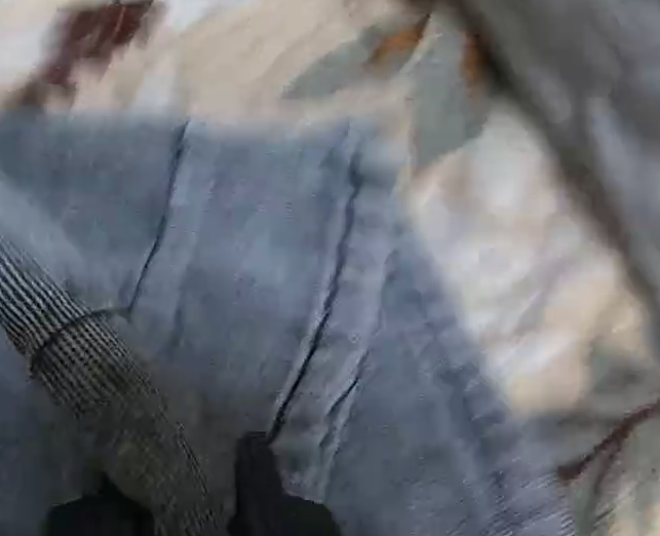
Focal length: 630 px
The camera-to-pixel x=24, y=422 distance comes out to 158 mm.
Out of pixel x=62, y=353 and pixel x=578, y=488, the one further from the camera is pixel x=578, y=488.
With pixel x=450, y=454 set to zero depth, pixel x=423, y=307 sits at 25 mm.
